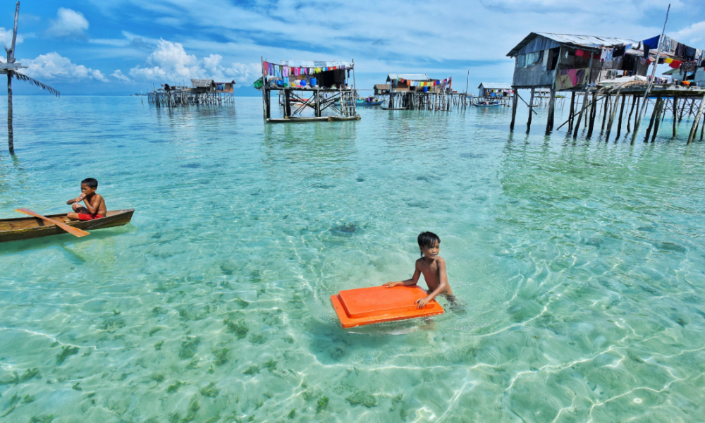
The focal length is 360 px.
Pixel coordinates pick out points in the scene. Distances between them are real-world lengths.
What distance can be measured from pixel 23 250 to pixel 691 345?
977 cm

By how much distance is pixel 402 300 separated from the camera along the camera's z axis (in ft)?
13.3

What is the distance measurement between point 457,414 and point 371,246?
3.60 m

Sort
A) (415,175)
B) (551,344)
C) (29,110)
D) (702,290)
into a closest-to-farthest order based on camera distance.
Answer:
(551,344) → (702,290) → (415,175) → (29,110)

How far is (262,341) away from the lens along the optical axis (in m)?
4.10

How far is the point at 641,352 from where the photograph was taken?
12.6ft

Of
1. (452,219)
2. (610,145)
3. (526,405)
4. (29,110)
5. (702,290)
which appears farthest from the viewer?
(29,110)

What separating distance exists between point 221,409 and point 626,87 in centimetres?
2209

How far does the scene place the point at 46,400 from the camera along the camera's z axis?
3266 mm

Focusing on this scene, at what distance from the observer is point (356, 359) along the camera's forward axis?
3793 millimetres

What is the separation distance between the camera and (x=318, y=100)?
35219 millimetres

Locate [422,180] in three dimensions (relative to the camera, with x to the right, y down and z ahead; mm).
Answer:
(2208, -965, 11359)

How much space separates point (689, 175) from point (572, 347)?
476 inches

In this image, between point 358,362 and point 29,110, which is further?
point 29,110

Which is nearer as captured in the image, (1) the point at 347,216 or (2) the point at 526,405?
(2) the point at 526,405

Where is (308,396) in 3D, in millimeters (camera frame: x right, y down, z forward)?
(-412, 1728, 3371)

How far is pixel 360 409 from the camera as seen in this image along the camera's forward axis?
10.7 ft

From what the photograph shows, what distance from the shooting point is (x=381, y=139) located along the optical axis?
22.0 metres

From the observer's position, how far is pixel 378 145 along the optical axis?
771 inches

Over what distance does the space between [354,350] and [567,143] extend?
66.1ft

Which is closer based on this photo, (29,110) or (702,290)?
(702,290)

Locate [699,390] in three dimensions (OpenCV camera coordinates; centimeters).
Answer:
(319, 165, 333)

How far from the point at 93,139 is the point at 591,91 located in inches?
1124
